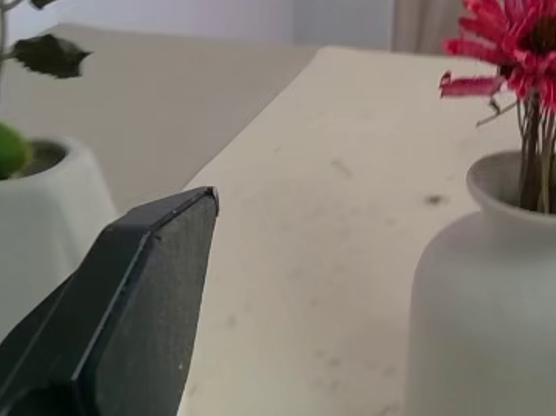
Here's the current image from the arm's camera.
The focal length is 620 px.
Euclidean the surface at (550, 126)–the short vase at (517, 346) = 69 mm
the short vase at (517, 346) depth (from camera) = 182 mm
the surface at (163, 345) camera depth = 81 mm
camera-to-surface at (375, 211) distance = 436 mm
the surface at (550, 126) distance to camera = 180 mm
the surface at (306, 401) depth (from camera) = 297 mm
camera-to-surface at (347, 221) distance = 428 mm
